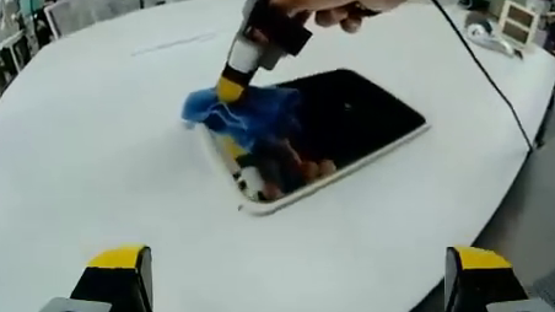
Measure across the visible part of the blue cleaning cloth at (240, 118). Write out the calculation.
Actual span ≈ 12.6 cm
Edges: (182, 116), (297, 121)
Span in pixels = √((297 - 182)² + (121 - 116)²) = 115 px
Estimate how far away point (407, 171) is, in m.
0.23
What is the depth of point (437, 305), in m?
0.13
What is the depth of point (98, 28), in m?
0.71
